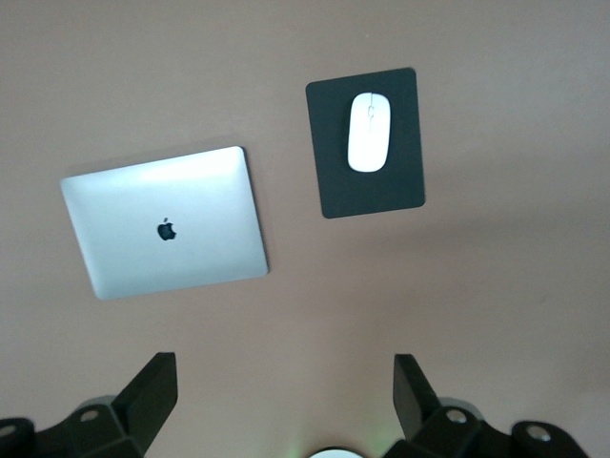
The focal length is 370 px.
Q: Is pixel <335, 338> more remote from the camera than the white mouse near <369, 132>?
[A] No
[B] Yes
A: B
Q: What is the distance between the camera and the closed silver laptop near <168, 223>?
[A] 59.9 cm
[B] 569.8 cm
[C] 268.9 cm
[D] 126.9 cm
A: A
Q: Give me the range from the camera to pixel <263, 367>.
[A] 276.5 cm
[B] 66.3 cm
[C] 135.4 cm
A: B
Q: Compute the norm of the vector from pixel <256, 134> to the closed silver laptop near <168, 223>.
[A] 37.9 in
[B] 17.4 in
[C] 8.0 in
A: C
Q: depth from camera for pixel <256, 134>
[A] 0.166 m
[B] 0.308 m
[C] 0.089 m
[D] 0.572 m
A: D
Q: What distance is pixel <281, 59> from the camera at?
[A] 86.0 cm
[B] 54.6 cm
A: B
